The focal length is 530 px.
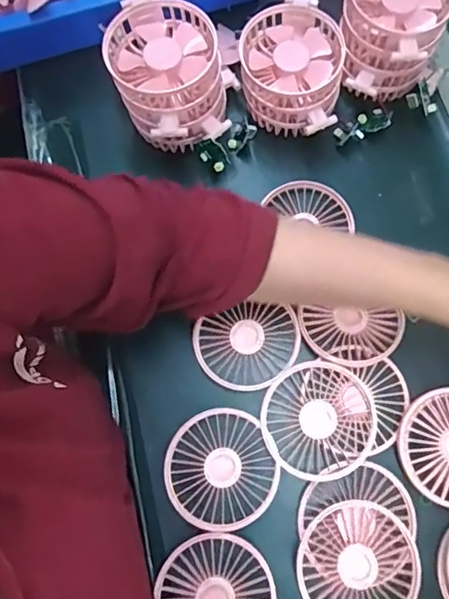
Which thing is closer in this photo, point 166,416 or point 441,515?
point 441,515

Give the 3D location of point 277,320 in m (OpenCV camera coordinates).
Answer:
(0.048, 0.017, 0.456)

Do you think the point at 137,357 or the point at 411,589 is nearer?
the point at 411,589

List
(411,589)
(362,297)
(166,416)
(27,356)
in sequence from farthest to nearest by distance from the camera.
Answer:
1. (166,416)
2. (411,589)
3. (362,297)
4. (27,356)

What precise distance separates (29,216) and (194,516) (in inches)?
10.37

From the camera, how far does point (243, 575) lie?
41.2 cm

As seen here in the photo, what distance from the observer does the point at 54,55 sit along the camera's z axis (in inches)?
20.83

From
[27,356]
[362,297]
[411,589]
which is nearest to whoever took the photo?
[27,356]

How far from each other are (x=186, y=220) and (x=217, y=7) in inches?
11.78

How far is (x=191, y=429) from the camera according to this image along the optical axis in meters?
0.442

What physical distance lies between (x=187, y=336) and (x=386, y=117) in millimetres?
270

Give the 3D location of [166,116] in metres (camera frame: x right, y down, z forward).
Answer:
(-0.045, -0.150, 0.424)

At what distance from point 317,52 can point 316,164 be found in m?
0.101

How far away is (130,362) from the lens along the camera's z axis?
470 millimetres

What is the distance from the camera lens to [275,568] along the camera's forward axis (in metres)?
0.408

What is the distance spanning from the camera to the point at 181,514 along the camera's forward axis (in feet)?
1.381

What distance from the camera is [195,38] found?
0.426 metres

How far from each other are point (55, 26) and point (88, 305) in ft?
0.977

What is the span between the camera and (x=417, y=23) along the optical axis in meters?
0.422

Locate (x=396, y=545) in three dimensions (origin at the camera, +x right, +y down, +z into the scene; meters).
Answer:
(0.131, 0.183, 0.399)

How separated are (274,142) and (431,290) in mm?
241

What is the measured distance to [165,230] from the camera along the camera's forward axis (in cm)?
34.0

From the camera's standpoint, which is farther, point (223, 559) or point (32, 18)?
point (32, 18)
